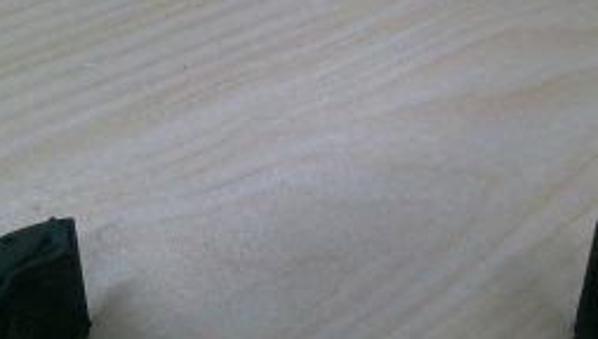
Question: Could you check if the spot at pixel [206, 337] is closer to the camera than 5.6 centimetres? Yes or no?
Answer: No

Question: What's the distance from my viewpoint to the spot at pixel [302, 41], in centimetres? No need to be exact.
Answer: 13

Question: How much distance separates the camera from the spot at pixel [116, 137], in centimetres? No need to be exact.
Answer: 12

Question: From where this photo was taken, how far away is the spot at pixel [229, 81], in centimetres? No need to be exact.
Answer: 13

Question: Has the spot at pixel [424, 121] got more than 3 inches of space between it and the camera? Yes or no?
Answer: Yes

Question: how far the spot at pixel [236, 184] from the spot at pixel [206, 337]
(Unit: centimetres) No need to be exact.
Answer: 3

